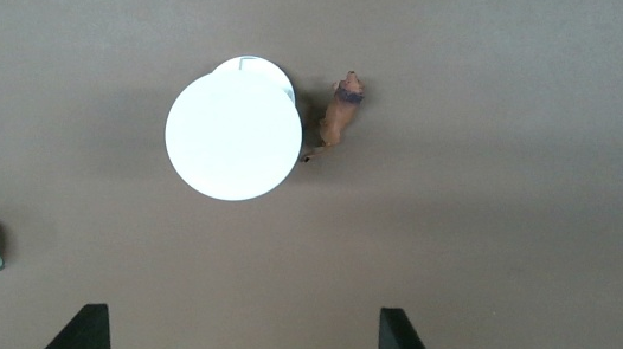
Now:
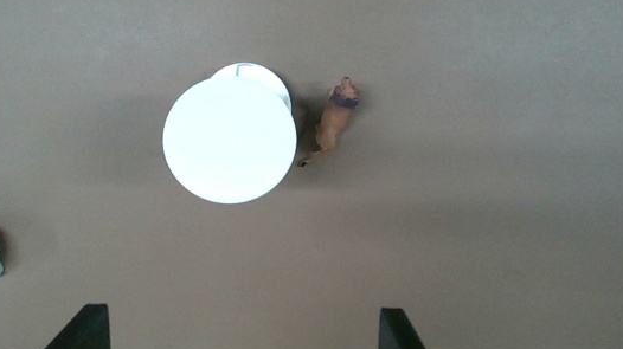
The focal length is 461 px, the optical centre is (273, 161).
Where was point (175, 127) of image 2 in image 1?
[178, 121]
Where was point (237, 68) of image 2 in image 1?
[240, 61]
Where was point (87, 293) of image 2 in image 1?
[87, 288]
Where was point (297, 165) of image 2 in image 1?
[301, 160]
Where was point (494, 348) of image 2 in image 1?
[497, 346]
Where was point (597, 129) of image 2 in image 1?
[605, 126]
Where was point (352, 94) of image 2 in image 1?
[357, 88]
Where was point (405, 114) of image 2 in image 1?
[411, 109]
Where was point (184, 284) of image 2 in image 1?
[185, 280]
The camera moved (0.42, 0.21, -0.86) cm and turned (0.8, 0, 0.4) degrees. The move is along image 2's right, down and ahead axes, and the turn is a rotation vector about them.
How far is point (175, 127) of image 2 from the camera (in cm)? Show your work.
In image 1: (178, 121)
Lens distortion: small
With the camera's turn undone = (178, 121) rotated by (-0.8, 0, -0.4) degrees = (178, 128)
Disparity in x = 178 - 175 = 3 px, too small to triangulate
Estimated depth ≈ 40.1 cm
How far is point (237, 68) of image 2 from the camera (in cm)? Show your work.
In image 1: (240, 61)
Lens distortion: small
With the camera's turn undone = (240, 61) rotated by (-0.8, 0, -0.4) degrees = (239, 68)
Disparity in x = 239 - 237 = 2 px, too small to triangulate
Estimated depth ≈ 57.6 cm
